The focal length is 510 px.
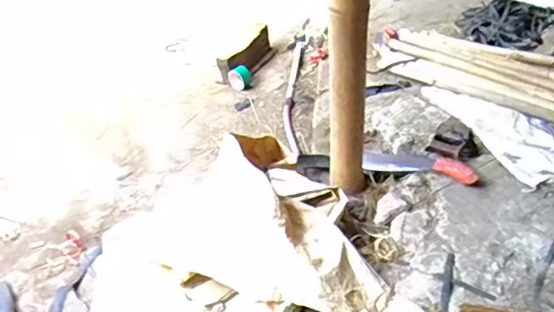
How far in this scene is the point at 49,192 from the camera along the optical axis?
5.201 feet

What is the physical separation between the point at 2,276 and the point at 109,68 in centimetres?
103.4

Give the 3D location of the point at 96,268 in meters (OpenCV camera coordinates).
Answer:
(-0.442, 0.276, 1.262)

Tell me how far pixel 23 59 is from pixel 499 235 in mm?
2035

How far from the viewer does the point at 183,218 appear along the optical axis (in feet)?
4.061

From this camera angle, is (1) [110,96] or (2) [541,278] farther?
(1) [110,96]

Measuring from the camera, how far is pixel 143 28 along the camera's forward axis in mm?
2359

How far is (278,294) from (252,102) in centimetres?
85.5

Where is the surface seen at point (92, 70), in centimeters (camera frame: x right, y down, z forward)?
(-75.1, -34.9, 210.1)

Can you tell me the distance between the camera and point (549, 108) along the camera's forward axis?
4.213 feet

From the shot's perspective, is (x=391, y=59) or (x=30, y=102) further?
(x=30, y=102)

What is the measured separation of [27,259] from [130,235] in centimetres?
29.4

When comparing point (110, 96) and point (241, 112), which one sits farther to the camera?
point (110, 96)

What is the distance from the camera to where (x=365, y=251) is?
106.3cm

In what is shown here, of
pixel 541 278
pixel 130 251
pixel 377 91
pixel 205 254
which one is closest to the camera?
pixel 541 278

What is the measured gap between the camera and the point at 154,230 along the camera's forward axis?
1274 mm

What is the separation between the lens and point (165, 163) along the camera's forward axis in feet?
5.157

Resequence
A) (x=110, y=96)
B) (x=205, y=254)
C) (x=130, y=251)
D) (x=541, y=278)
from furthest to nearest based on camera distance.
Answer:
(x=110, y=96)
(x=130, y=251)
(x=205, y=254)
(x=541, y=278)

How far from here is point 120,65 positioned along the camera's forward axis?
212.7 centimetres

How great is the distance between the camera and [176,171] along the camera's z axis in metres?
1.530

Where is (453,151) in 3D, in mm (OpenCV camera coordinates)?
(418, -11, 1222)

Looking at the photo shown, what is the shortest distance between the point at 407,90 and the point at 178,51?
40.51 inches

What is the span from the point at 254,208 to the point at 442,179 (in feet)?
1.472
